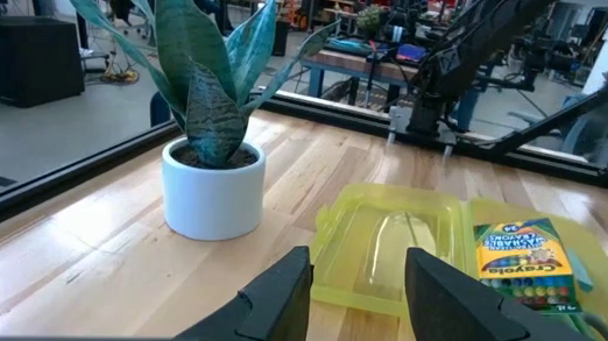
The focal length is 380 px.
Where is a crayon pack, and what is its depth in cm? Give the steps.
Position in the image: (523, 265)
Opposite edges: (478, 274), (570, 263)
Span in pixels = √((570 - 478)² + (274 - 263)²) = 93 px
Actual span ≈ 7.2 cm
Distance = focal length · actual span / span in pixels = 380 · 7.2 / 93 = 29.4 cm
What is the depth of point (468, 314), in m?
0.07
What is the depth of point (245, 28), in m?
0.35
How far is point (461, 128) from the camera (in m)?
0.71
